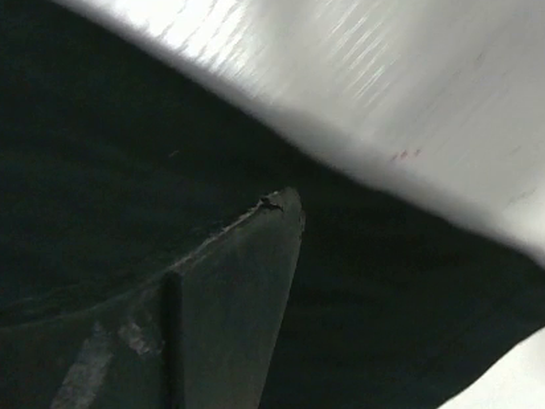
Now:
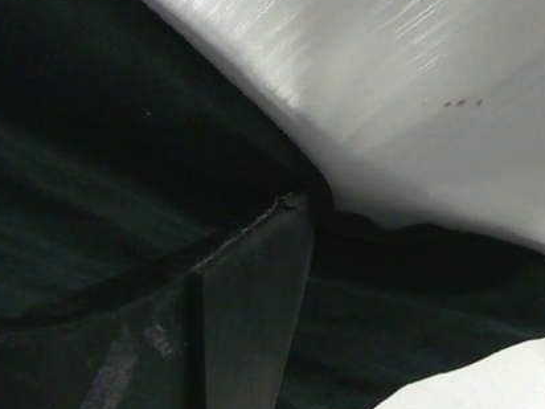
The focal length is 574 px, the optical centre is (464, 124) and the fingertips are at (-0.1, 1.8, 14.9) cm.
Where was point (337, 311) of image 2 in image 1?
[345, 350]
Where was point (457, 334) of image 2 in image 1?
[454, 352]
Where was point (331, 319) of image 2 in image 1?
[341, 363]
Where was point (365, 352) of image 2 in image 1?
[378, 393]
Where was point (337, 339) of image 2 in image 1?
[350, 378]
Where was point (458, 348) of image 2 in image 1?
[461, 368]
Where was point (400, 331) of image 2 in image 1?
[404, 360]
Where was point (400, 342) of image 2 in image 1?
[406, 373]
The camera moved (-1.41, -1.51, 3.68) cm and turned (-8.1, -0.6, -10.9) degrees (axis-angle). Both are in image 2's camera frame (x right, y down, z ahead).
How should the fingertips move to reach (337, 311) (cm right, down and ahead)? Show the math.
In image 1: (345, 350)
Lens distortion: small
Without the rotation = (345, 350) rotated by (8.1, 0.6, 10.9) degrees = (325, 236)
Disparity in y = 236 - 311 = -75 px
Pixels from centre = 236 - 124 = 112 px
Depth = (focal length * move down - pixels from centre * move ahead) / disparity = (574 * (-1.51) - 112 * 3.68) / (-75) = (-866.74 - 412.16) / (-75) = -1278.9 / (-75) = 17.1 cm
Right of the camera = (x - centre x) * depth / focal length = (337 - 464) * 17.1 / 574 = -3.8 cm
Down from the camera = (y - centre y) * depth / focal length = (311 - 124) * 17.1 / 574 = 5.6 cm
Offset = (right, down, depth) - fingertips = (-3.8, 5.6, 17.1) - (-0.1, 1.8, 14.9) = (-3.7, 3.8, 2.2) cm
Would the fingertips close on that exact spot? no
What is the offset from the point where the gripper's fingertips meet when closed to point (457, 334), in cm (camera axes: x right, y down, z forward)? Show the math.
In image 1: (454, 352)
Lens distortion: small
Without the rotation = (454, 352) rotated by (8.1, 0.6, 10.9) degrees = (427, 258)
Disparity in y = 258 - 334 = -76 px
Pixels from centre = 258 - 124 = 134 px
Depth = (focal length * move down - pixels from centre * move ahead) / disparity = (574 * (-1.51) - 134 * 3.68) / (-76) = (-866.74 - 493.12) / (-76) = -1359.86 / (-76) = 17.9 cm
Right of the camera = (x - centre x) * depth / focal length = (457 - 464) * 17.9 / 574 = -0.2 cm
Down from the camera = (y - centre y) * depth / focal length = (334 - 124) * 17.9 / 574 = 6.5 cm
Offset = (right, down, depth) - fingertips = (-0.2, 6.5, 17.9) - (-0.1, 1.8, 14.9) = (-0.1, 4.7, 3.0) cm
Would the fingertips close on that exact spot? no
